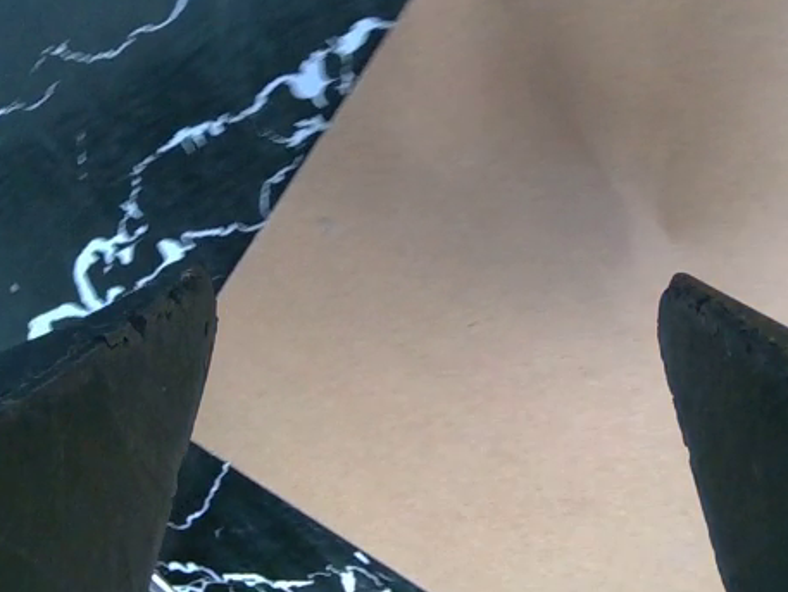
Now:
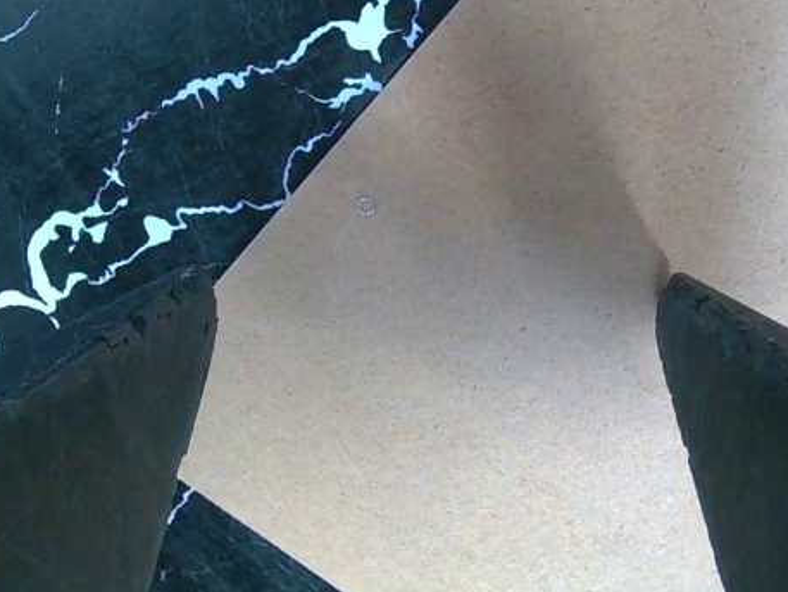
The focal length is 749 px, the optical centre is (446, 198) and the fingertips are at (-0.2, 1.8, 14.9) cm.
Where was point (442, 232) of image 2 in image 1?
[390, 245]
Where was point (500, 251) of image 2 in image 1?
[441, 259]
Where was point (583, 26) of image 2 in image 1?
[476, 70]
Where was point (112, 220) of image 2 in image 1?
[135, 244]
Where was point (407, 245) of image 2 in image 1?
[365, 257]
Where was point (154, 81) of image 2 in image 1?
[151, 133]
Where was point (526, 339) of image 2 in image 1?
[476, 333]
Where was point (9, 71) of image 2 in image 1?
[41, 132]
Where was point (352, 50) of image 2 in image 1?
[298, 99]
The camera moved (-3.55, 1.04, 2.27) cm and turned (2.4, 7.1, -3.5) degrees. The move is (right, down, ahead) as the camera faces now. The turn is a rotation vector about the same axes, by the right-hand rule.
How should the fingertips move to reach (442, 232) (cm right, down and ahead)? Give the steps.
Same point in image 1: (390, 245)
Lens distortion: small
Without the rotation = (390, 245) rotated by (-2.4, -7.1, 3.5) degrees = (291, 271)
Parallax in x = 291 - 442 = -151 px
Pixels from centre = 291 - 446 = -155 px
Depth = (focal length · move right - pixels from centre · move ahead) / parallax = (749 · (-3.55) - (-155) · 2.27) / (-151) = (-2658.95 - (-351.85)) / (-151) = -2307.1 / (-151) = 15.3 cm
Right of the camera = (x - centre x) · depth / focal length = (442 - 446) · 15.3 / 749 = -0.1 cm
Down from the camera = (y - centre y) · depth / focal length = (232 - 198) · 15.3 / 749 = 0.7 cm
Offset = (right, down, depth) - fingertips = (-0.1, 0.7, 15.3) - (-0.2, 1.8, 14.9) = (0.1, -1.1, 0.4) cm
If I closed now, would that point be between the fingertips? maybe
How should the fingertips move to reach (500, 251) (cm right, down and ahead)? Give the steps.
Same point in image 1: (441, 259)
Lens distortion: small
Without the rotation = (441, 259) rotated by (-2.4, -7.1, 3.5) degrees = (343, 288)
Parallax in x = 343 - 500 = -157 px
Pixels from centre = 343 - 446 = -103 px
Depth = (focal length · move right - pixels from centre · move ahead) / parallax = (749 · (-3.55) - (-103) · 2.27) / (-157) = (-2658.95 - (-233.81)) / (-157) = -2425.14 / (-157) = 15.4 cm
Right of the camera = (x - centre x) · depth / focal length = (500 - 446) · 15.4 / 749 = 1.1 cm
Down from the camera = (y - centre y) · depth / focal length = (251 - 198) · 15.4 / 749 = 1.1 cm
Offset = (right, down, depth) - fingertips = (1.1, 1.1, 15.4) - (-0.2, 1.8, 14.9) = (1.3, -0.7, 0.5) cm
If I closed now, would that point be between the fingertips? maybe
